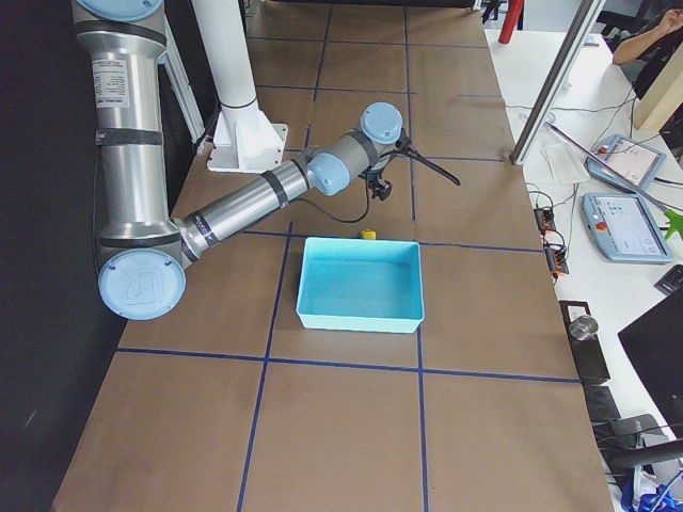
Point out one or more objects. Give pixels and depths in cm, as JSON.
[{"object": "red cylinder object", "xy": [511, 16], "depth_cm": 201.6}, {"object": "aluminium frame post", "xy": [585, 17], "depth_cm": 102.1}, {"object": "small metal cup", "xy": [582, 328], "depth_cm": 108.3}, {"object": "metal reacher grabber tool", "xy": [672, 219], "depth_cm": 133.4}, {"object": "black power strip", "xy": [557, 265], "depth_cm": 127.6}, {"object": "white folded cloth", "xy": [559, 162], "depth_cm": 159.2}]
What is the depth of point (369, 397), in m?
0.969
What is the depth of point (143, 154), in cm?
57.6
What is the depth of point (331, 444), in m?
0.911
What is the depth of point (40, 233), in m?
0.844
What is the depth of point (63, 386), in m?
0.990
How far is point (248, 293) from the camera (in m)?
1.133
